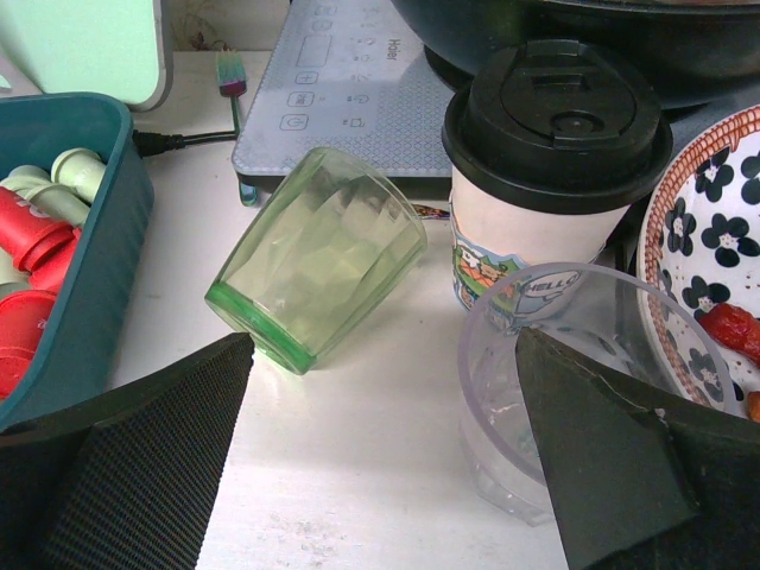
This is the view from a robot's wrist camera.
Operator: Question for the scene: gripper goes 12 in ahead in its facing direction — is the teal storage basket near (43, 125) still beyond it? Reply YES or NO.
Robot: NO
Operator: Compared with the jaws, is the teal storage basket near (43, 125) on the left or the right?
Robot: Left
